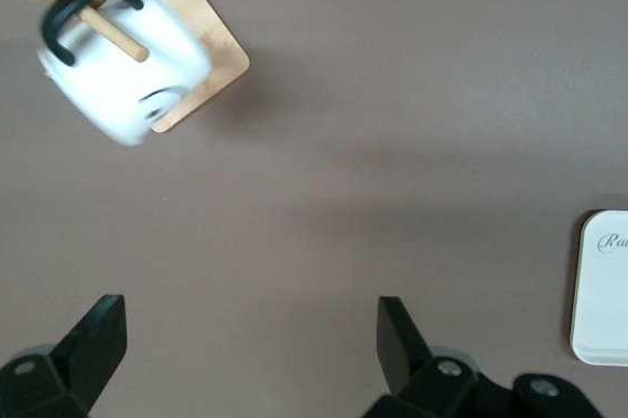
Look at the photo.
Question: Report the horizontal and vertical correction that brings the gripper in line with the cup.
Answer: Roughly 94 millimeters left and 94 millimeters up.

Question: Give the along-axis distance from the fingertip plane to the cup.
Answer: About 127 millimeters, forward only.

